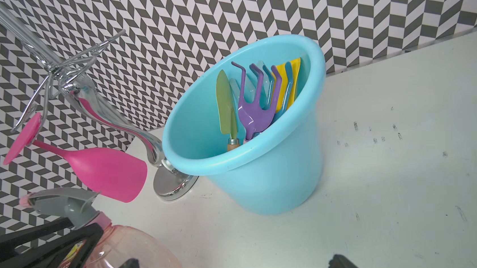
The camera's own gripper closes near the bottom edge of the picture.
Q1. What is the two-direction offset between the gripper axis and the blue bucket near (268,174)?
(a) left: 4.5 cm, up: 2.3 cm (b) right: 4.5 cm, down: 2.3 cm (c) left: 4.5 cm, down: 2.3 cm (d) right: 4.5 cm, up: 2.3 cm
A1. (b)

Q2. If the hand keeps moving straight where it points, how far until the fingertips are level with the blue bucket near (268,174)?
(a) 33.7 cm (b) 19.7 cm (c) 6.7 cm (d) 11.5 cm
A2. (d)

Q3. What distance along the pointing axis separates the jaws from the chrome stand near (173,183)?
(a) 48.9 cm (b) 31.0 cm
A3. (b)

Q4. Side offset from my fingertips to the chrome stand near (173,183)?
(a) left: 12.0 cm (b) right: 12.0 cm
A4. (a)

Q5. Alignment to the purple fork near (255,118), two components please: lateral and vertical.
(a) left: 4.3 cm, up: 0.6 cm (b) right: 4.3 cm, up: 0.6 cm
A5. (b)

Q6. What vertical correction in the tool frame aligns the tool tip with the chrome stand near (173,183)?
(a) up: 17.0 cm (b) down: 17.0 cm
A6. (b)

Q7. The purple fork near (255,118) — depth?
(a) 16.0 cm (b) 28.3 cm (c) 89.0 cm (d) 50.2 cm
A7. (b)

